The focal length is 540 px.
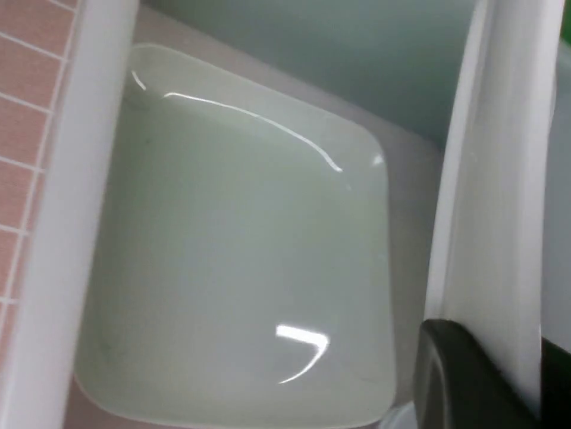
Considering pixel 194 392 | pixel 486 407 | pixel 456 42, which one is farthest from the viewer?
pixel 456 42

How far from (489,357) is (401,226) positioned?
0.393 m

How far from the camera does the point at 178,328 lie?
340 mm

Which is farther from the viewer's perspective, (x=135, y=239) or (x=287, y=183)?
(x=287, y=183)

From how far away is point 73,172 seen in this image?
193 millimetres

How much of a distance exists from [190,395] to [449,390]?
0.265m

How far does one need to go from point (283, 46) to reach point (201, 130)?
0.318 ft

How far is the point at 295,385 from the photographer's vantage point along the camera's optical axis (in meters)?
0.375

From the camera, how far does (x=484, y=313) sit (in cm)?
10.3

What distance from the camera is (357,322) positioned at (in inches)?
16.41

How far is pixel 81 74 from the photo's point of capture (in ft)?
0.678

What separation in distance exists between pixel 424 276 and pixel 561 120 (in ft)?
0.553

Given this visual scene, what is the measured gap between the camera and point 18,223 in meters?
0.303

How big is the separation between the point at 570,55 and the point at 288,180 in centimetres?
24.4

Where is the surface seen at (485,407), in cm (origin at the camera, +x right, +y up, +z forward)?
(3.2, -3.1, 8.8)

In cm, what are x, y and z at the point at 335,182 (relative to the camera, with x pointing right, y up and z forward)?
(4.2, 2.6, 44.7)

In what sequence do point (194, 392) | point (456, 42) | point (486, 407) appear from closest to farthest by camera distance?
point (486, 407)
point (194, 392)
point (456, 42)

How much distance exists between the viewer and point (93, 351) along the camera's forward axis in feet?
0.976

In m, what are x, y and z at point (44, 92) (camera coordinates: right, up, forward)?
(-0.149, 0.076, 0.331)

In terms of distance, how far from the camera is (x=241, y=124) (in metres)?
0.408

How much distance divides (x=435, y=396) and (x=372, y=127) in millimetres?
411

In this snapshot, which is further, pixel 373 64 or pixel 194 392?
pixel 373 64
